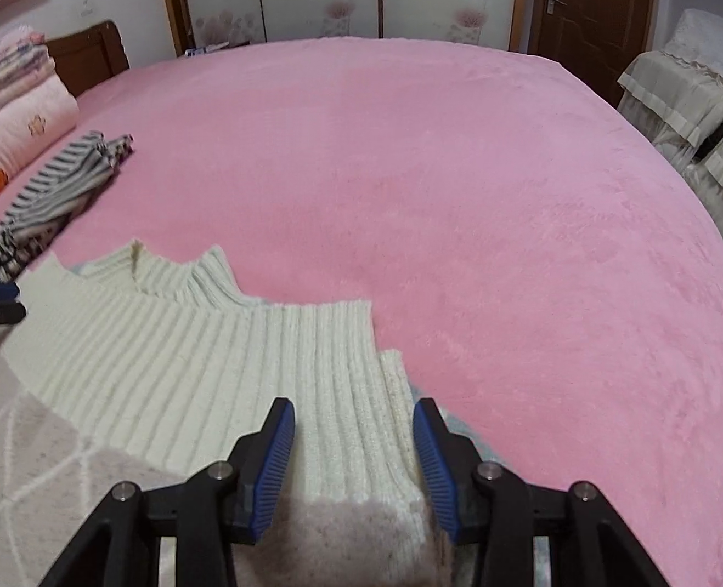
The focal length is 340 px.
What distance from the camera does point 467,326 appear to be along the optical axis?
16.7 cm

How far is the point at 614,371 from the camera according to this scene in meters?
0.143

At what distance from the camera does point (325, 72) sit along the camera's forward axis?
549mm

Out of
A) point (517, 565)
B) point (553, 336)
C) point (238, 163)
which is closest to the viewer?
point (517, 565)

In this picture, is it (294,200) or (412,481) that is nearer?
(412,481)

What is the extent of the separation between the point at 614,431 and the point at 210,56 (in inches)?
60.84

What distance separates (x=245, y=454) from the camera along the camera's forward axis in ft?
0.264

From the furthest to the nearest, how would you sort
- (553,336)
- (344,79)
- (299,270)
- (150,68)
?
(150,68) → (344,79) → (299,270) → (553,336)

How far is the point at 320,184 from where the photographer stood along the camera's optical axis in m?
0.258

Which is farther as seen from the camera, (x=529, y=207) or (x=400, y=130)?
(x=400, y=130)

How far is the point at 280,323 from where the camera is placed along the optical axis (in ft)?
0.528

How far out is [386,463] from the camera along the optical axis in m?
0.109

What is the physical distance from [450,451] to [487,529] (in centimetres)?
2.9

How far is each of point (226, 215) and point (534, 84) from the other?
657 mm

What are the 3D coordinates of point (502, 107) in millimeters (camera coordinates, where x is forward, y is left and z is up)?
(394, -199, 267)

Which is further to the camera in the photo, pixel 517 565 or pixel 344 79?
pixel 344 79

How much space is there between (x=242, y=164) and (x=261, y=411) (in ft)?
0.829

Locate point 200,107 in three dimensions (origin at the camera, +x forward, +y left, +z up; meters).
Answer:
(0.480, 0.280, 0.337)

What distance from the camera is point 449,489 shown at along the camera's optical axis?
2.76 inches

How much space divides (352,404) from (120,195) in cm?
35.5

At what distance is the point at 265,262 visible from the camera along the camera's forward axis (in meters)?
0.203

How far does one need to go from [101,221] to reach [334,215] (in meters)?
0.257

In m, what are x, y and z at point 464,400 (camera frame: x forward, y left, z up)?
(0.141, -0.047, -0.048)
